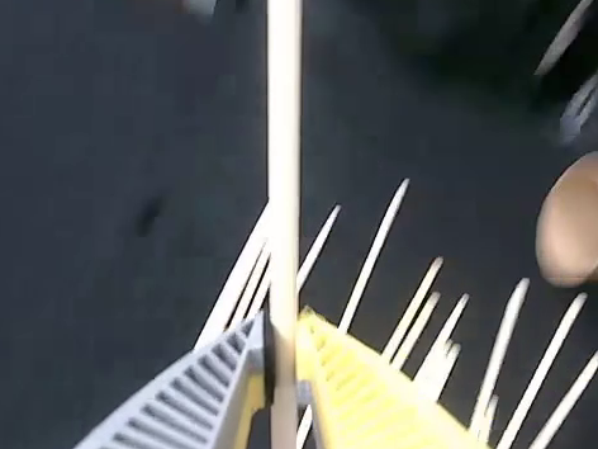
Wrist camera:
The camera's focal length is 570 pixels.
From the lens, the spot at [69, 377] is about 36.6 cm away.
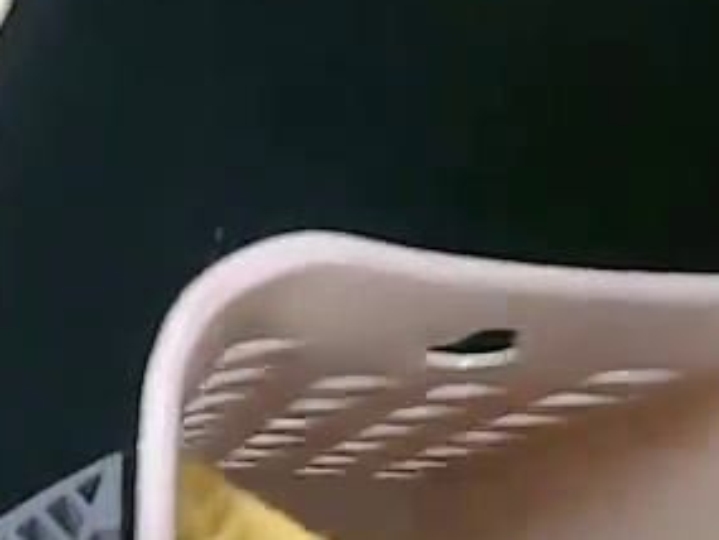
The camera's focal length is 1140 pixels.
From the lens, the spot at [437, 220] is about 29.5 cm away.
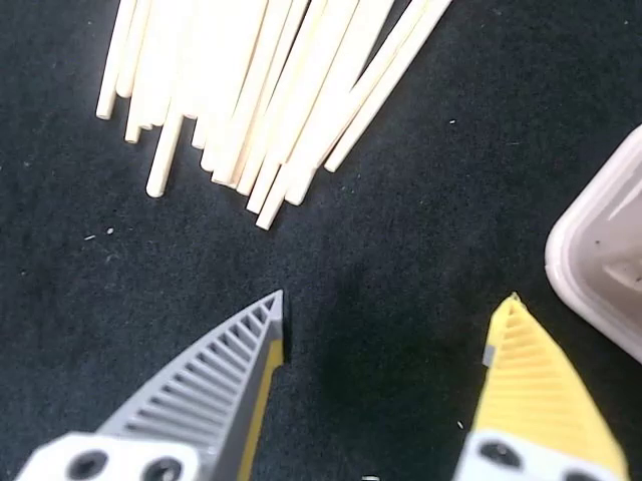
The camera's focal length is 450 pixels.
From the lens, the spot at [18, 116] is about 21.3 cm away.
